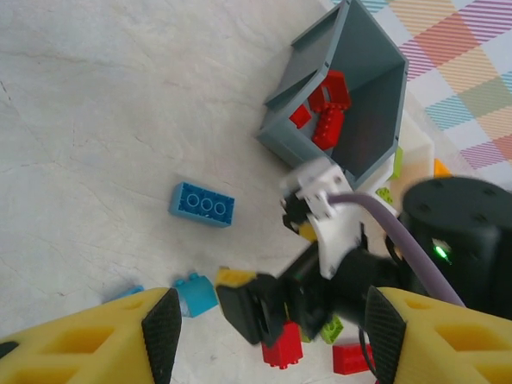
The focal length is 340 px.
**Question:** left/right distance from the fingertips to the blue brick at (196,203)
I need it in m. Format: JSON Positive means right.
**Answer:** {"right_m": -0.076}

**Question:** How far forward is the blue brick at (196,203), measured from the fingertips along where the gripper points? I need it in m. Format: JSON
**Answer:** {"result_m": 0.232}

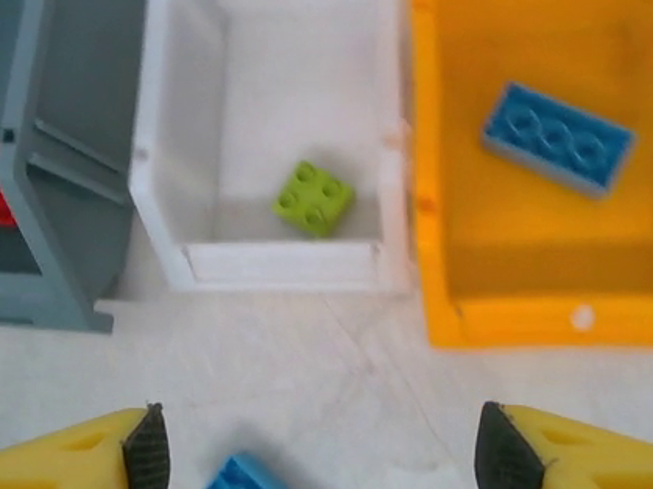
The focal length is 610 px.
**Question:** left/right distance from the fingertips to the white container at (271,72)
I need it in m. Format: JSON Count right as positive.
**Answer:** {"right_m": -0.025}

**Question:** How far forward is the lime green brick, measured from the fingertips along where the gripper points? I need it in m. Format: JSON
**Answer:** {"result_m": 0.213}

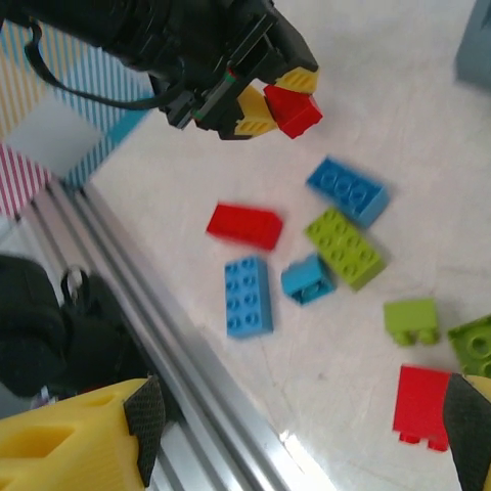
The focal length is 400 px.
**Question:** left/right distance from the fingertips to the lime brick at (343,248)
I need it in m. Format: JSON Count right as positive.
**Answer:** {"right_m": 0.033}

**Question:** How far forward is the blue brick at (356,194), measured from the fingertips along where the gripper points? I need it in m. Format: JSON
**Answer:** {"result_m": 0.235}

